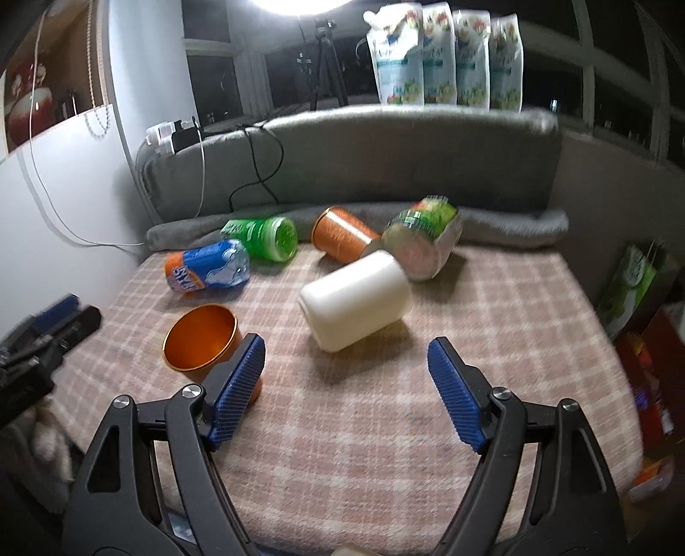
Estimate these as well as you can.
1. How far away does the point at column 206, row 319 sit from the point where this was shot?
a) 0.10 m
b) 0.02 m
c) 0.05 m
d) 0.21 m
d
2. How far off is the point at column 362, row 354 from whoever took this picture?
a) 0.06 m
b) 0.25 m
c) 0.03 m
d) 0.13 m
b
3. Which sits closer to the camera, the point at column 192, row 394 or the point at column 286, row 275, in this frame?
a) the point at column 192, row 394
b) the point at column 286, row 275
a
4. For the log: distance between the point at column 429, row 90 and the point at column 206, row 319?
a) 0.50 m
b) 0.24 m
c) 1.02 m
a
5. I need to know: is the point at column 485, row 424 over 0.091 m from the camera?
a) No
b) Yes
a
6. What's the camera's distance to the point at column 429, row 90?
a) 1.31 m
b) 0.38 m
c) 0.58 m
d) 0.87 m
b
7. Say how far the point at column 192, row 394 is from the point at column 469, row 96.
a) 0.55 m
b) 0.36 m
a
8. depth of the point at column 469, row 96
a) 0.62 m
b) 0.37 m
b
